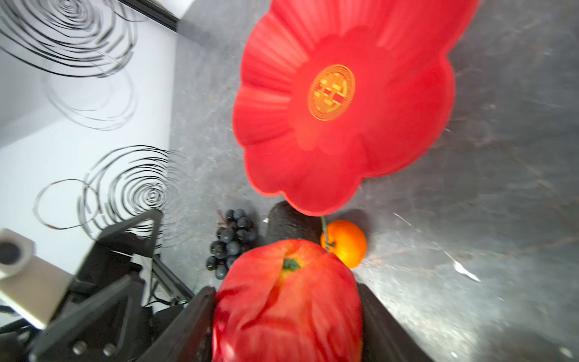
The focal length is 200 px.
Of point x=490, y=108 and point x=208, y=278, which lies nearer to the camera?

Pretty sure it's point x=490, y=108.

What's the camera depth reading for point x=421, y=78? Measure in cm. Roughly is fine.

15 cm, roughly.

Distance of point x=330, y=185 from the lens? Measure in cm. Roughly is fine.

I'd say 20 cm.

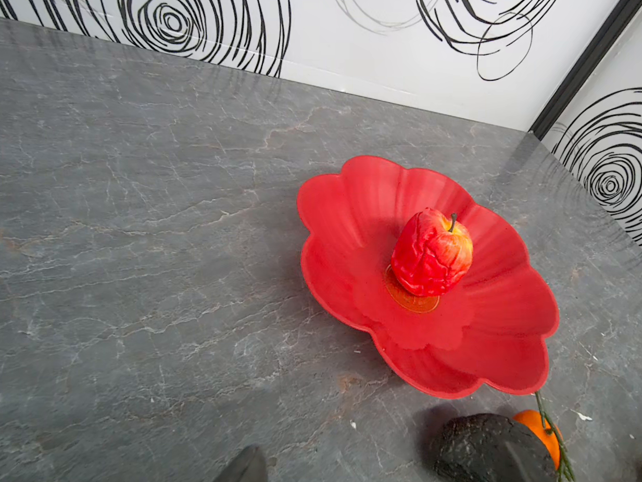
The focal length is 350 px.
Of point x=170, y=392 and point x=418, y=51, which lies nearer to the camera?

Pretty sure it's point x=170, y=392.

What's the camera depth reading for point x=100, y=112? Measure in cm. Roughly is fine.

38 cm, roughly.

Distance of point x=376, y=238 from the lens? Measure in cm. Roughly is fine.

I'd say 36 cm.

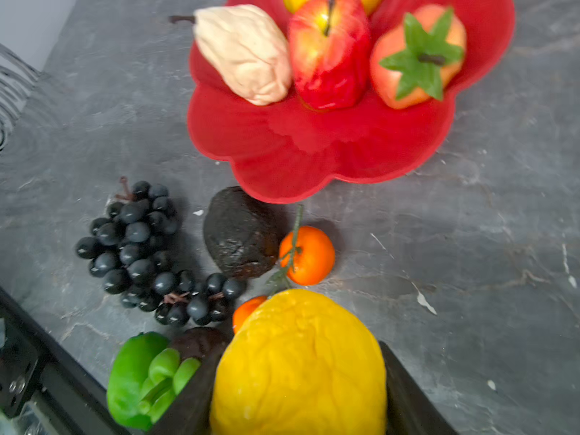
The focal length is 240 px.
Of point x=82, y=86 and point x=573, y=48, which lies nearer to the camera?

Pretty sure it's point x=573, y=48.

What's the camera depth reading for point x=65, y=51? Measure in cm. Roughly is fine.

46 cm, roughly.

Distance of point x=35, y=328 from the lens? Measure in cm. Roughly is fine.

I'd say 31 cm.

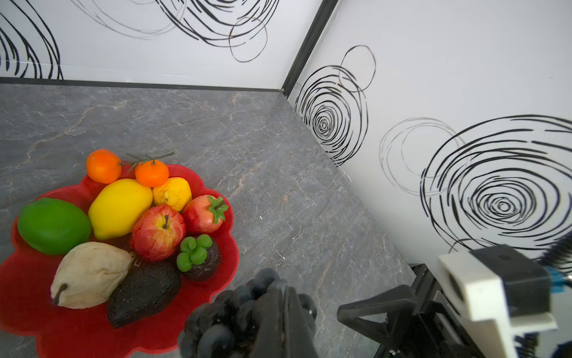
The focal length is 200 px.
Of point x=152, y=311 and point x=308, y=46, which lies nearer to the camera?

Pretty sure it's point x=152, y=311.

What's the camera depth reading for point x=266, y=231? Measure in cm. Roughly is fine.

42 cm, roughly.

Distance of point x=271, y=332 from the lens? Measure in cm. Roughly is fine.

I'd say 7 cm.

